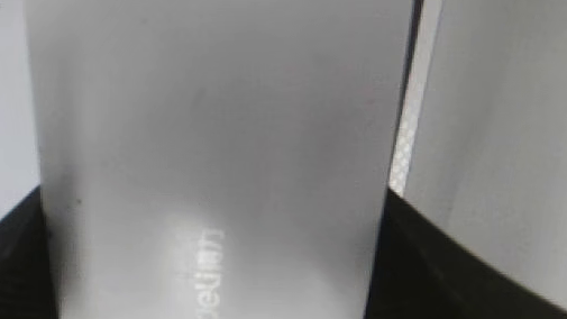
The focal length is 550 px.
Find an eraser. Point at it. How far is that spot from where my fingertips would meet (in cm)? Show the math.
Where the fingertips would meet: at (208, 213), depth ≈ 12.1 cm
Eraser: at (211, 107), depth ≈ 9.2 cm
Ahead = object depth - fingertip depth = 9.2 - 12.1 = -2.9 cm
Right of the fingertips ≈ 0.1 cm
Down from the fingertips ≈ -2.4 cm
Distance = √(ahead² + right² + down²) = √((-2.9)² + 0.1² + (-2.4)²) = 3.8 cm
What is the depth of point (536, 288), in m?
0.200
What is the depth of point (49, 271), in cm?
10.0
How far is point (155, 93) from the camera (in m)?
0.092
